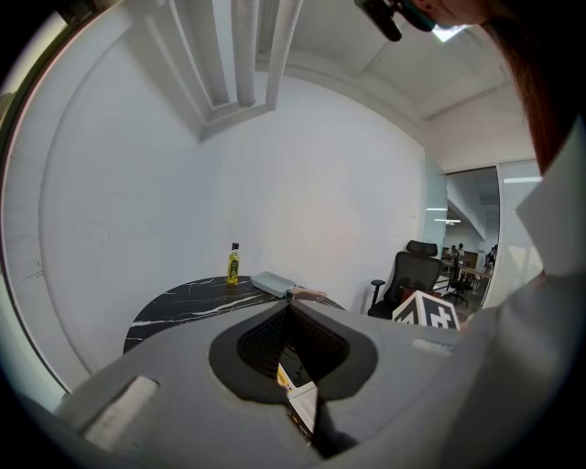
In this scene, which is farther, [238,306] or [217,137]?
[217,137]

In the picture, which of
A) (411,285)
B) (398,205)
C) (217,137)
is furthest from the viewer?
(398,205)

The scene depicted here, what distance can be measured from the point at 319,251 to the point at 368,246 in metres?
0.549

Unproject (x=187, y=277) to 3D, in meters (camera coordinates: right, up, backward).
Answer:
(-0.843, -0.358, -0.951)

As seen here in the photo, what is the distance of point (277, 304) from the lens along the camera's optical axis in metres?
0.097

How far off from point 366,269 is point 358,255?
21.1 centimetres

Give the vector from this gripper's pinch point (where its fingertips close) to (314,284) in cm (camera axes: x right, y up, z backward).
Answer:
(20.8, -40.3, -107.3)

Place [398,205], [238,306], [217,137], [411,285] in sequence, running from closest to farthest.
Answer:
[238,306] → [217,137] → [411,285] → [398,205]

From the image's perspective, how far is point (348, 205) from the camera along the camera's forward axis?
118.5cm

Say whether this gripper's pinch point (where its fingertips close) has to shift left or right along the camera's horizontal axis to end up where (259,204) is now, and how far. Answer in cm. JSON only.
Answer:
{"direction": "left", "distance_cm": 24.4}

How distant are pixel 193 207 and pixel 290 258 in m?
0.872

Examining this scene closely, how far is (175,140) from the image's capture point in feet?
1.979

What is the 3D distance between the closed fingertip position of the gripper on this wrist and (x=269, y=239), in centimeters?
97.7

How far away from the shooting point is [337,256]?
1.206 meters

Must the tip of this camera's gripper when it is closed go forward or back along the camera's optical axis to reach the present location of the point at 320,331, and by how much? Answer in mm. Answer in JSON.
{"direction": "back", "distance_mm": 41}

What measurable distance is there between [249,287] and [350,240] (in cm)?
96.7

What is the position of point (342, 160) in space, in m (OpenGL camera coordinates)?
(0.482, 0.669, -1.138)

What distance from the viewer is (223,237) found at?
100.0 cm

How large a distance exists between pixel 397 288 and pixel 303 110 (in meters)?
2.048

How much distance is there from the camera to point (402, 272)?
1274mm

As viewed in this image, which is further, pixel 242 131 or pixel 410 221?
pixel 410 221

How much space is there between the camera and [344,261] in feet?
4.034

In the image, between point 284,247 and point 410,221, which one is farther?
point 410,221

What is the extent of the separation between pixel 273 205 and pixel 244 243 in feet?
1.212

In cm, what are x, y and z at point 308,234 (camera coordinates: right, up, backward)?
(14.6, -0.4, -113.0)

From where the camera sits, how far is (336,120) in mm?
1095

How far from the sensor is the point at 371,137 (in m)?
1.191
